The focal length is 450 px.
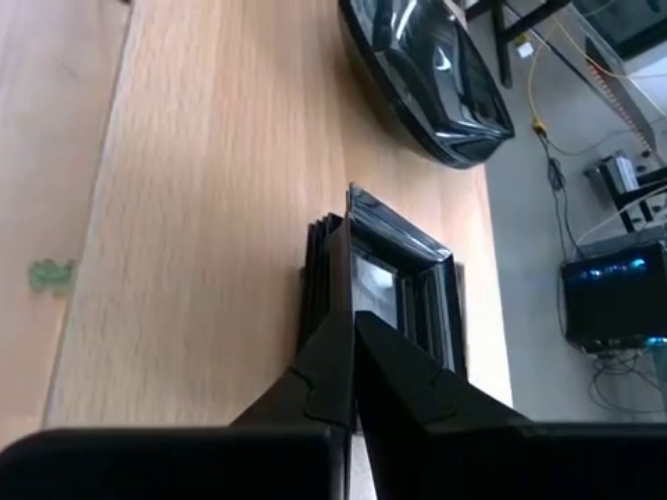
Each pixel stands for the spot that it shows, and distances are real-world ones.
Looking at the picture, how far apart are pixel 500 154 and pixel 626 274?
2.912ft

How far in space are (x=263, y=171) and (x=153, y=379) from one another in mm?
77

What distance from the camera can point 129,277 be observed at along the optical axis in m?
0.117

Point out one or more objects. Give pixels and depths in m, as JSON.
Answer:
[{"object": "shelf", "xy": [224, 209], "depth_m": 0.141}, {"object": "square plate", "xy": [396, 271], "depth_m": 0.140}]

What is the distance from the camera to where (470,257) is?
22.3 centimetres

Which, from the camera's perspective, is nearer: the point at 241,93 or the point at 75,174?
the point at 241,93

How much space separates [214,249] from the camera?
0.135 m

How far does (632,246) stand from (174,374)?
2818 millimetres

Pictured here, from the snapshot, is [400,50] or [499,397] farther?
[499,397]

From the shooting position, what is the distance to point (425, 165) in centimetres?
21.9

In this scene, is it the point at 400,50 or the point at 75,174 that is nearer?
the point at 400,50

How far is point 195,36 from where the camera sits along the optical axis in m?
0.152

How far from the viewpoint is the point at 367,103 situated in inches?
7.98

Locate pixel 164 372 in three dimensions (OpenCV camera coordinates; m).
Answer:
(-0.045, 0.032, 0.116)

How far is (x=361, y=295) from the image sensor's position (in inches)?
5.00

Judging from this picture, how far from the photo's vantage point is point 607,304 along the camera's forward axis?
7.772 feet

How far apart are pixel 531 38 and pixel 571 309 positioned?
2051 mm

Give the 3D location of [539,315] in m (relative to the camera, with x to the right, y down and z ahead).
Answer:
(1.043, 0.335, 2.319)
